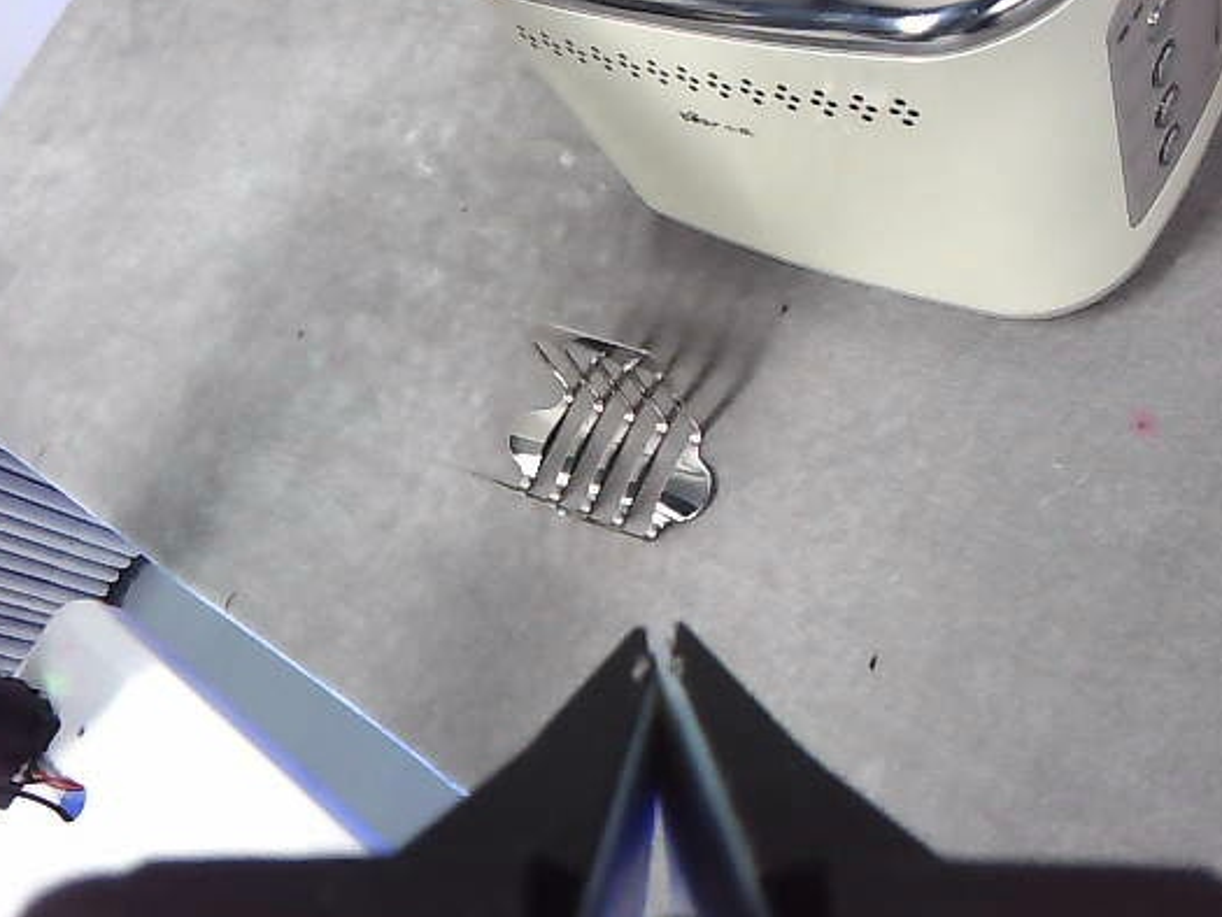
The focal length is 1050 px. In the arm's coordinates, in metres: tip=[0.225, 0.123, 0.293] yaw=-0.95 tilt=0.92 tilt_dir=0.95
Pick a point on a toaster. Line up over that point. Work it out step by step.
Toaster: at (876, 105)
Going straight down, the gripper lands at: (980, 899)
Error right in the image ≈ 0.016 m (measured in the arm's xy plane; from this camera angle, the point appears left of the landing spot)
Error up in the image ≈ 0.203 m
Image right, in the arm's axes = (cos(yaw), sin(yaw)) = (cos(-0.95), sin(-0.95)) = (0.582, -0.813)
Image up, in the arm's axes = (-sin(yaw), cos(yaw)) = (0.813, 0.582)
Move = error right · image right + error up · image up = 0.016 · (0.582, -0.813) + 0.203 · (0.813, 0.582) = (0.174, 0.105) m
New position = tip + move = (0.225, 0.123) + (0.174, 0.105) = (0.399, 0.228) m
Distance to move = √(0.174² + 0.105²) = 0.203 m
Lined up already (within 0.02 m)? 0.203 ≥ 0.02, so no
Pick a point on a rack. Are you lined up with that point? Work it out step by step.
Rack: at (611, 443)
Going straight down, the gripper lands at: (980, 899)
Error right in the image ≈ -0.141 m
Error up in the image ≈ 0.198 m
Image right, in the arm's axes = (cos(yaw), sin(yaw)) = (cos(-0.95), sin(-0.95)) = (0.582, -0.813)
Image up, in the arm's axes = (-sin(yaw), cos(yaw)) = (0.813, 0.582)
Move = error right · image right + error up · image up = -0.141 · (0.582, -0.813) + 0.198 · (0.813, 0.582) = (0.079, 0.230) m
New position = tip + move = (0.225, 0.123) + (0.079, 0.230) = (0.304, 0.353) m
Distance to move = √(0.079² + 0.230²) = 0.243 m
Lined up (within 0.02 m)? 0.243 ≥ 0.02, so no
